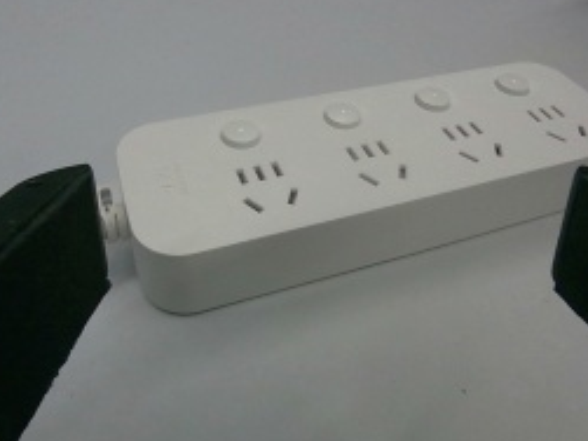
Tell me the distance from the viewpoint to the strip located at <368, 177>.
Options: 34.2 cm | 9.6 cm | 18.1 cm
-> 18.1 cm
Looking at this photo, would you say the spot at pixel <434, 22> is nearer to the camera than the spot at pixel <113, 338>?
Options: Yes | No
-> No
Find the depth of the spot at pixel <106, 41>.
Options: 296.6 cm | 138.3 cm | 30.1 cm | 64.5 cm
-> 30.1 cm
